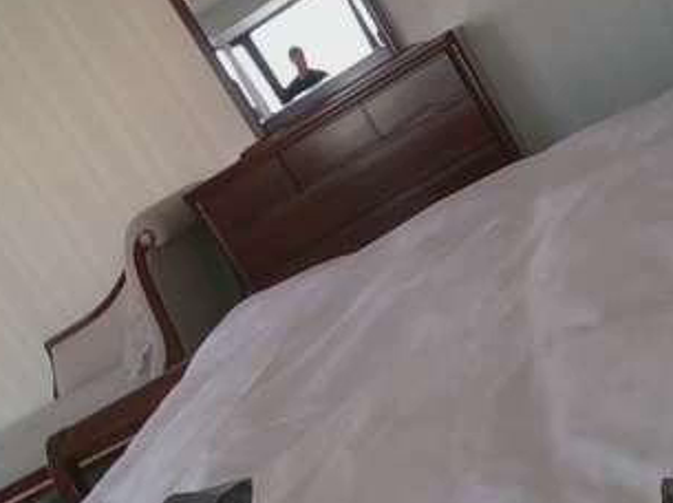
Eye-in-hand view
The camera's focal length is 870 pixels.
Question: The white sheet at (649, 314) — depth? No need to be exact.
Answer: 63 centimetres

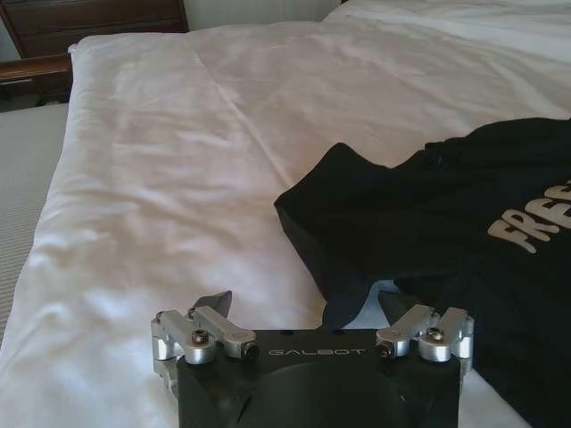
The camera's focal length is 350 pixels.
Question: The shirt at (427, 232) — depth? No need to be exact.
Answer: 33 centimetres

